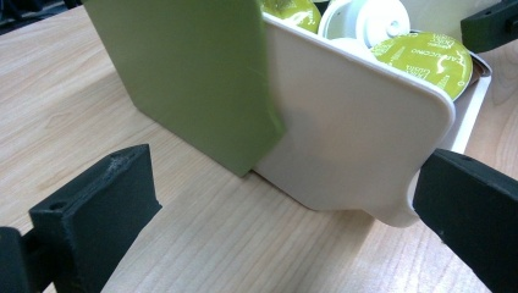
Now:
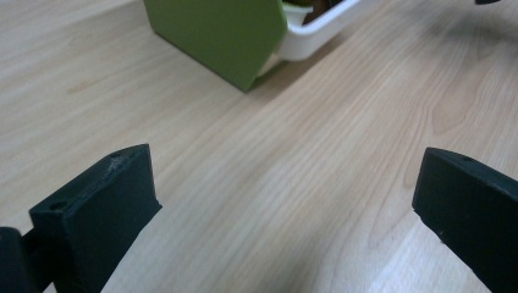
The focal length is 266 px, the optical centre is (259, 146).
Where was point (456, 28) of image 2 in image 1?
hidden
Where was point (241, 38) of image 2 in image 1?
[218, 126]
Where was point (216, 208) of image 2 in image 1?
out of view
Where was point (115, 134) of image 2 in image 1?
hidden
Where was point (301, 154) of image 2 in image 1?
[295, 255]
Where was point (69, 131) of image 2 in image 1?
hidden
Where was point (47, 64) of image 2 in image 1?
[20, 154]
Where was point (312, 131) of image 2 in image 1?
[308, 221]
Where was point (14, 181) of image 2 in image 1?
out of view
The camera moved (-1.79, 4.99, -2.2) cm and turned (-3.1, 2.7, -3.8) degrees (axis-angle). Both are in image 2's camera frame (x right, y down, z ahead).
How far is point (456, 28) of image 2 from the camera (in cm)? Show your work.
Same point in image 1: hidden, so can't triangulate
Depth by eye: about 28.4 cm
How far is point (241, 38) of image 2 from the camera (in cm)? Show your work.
Same point in image 1: (218, 126)
Lens distortion: small
Without the rotation = (218, 126) rotated by (3.1, -2.7, 3.8) degrees = (207, 108)
Disparity in y = 108 - 38 = 70 px
Pixels from centre = 108 - 146 = -38 px
Depth = (focal length * move down - pixels from centre * move ahead) / disparity = (266 * 4.99 - (-38) * (-2.2)) / 70 = (1327.34 - 83.6) / 70 = 1243.74 / 70 = 17.8 cm
